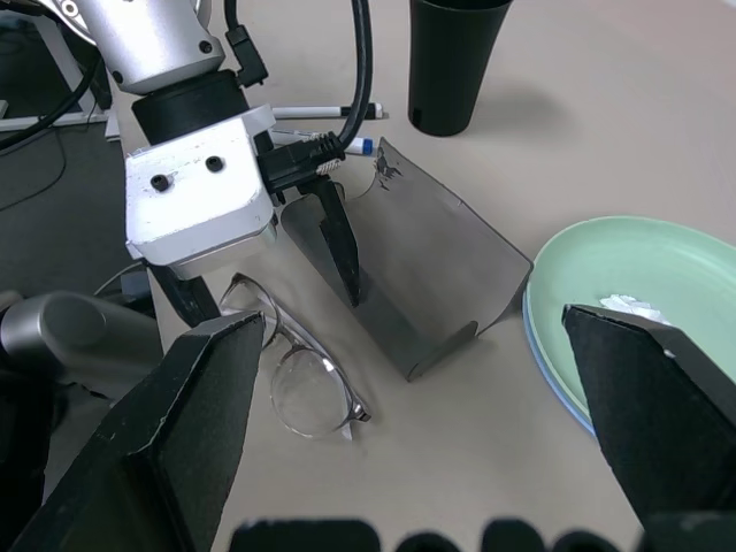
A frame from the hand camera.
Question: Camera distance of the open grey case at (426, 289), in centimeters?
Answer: 30.5 centimeters from the camera.

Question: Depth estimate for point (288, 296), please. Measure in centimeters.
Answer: It's roughly 30.6 centimeters from the lens.

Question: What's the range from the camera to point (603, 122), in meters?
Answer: Its depth is about 0.422 meters.

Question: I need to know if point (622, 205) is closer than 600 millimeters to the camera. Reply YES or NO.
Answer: YES.

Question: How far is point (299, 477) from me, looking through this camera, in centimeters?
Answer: 24.0 centimeters from the camera.

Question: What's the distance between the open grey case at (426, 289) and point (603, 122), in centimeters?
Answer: They're about 26.7 centimeters apart.

